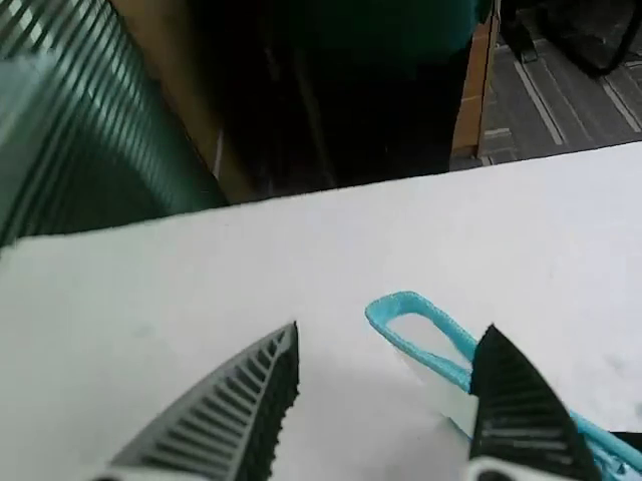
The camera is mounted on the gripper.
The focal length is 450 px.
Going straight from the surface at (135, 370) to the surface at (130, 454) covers 43.3 cm.
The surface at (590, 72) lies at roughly 161.2 cm from the camera.
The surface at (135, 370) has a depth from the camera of 47.9 cm.
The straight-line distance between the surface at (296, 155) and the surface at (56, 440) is 144.1 cm.
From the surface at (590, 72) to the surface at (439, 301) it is 159.3 cm.
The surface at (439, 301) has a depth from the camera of 42.9 cm.
